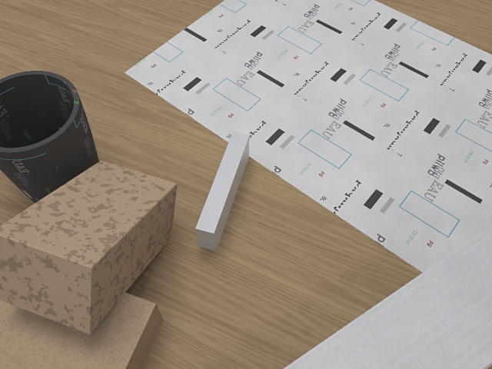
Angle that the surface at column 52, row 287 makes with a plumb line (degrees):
31
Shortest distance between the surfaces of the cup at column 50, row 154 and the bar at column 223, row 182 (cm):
8
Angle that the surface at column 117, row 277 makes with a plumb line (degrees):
0
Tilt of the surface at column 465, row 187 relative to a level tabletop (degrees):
0
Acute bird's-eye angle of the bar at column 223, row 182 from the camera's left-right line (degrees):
74
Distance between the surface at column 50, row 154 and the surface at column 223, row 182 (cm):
10
